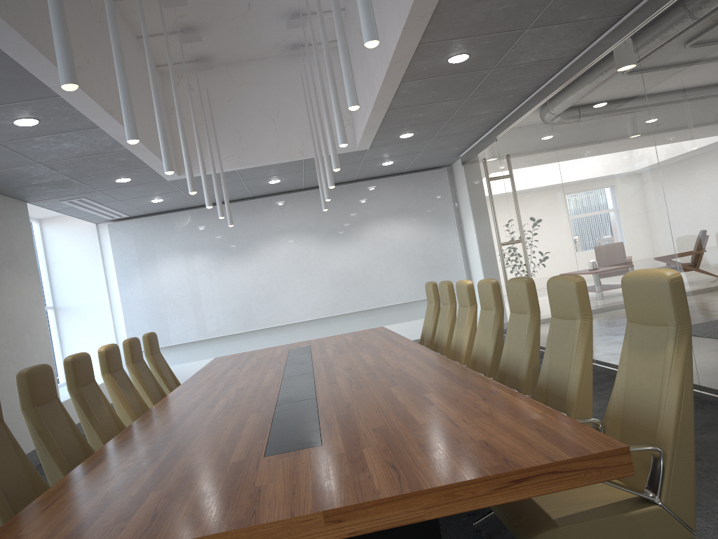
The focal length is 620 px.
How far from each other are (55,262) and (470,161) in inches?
313

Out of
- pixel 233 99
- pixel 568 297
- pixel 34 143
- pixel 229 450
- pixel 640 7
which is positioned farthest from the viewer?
pixel 233 99

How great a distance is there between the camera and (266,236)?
11959 mm

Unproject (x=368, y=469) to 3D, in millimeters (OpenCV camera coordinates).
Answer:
(35, 748, 2332)

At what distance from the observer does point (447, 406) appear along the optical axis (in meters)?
3.13

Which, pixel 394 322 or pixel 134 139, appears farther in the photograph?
pixel 394 322

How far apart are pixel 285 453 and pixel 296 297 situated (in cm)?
925

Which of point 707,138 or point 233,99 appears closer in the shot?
point 707,138

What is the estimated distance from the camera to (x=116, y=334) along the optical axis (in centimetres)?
1186

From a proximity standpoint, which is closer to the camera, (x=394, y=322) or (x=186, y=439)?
(x=186, y=439)

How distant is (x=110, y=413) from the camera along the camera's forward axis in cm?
521

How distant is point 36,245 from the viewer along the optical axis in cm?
1149

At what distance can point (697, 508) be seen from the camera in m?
3.49

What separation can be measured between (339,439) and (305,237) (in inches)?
368

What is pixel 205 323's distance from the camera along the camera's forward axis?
38.8ft

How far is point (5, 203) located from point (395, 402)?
23.0ft

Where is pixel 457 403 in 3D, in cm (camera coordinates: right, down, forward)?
(50, 68, 315)

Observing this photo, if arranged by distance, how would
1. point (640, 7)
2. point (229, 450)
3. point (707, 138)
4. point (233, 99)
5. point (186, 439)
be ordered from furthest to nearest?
point (233, 99) → point (640, 7) → point (707, 138) → point (186, 439) → point (229, 450)

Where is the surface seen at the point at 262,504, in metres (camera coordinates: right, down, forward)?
(-0.33, 0.81, 2.15)

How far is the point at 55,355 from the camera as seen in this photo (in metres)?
11.5

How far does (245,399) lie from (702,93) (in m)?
4.18

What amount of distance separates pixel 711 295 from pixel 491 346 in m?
1.87

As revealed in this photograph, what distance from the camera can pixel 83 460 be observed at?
4.34 meters
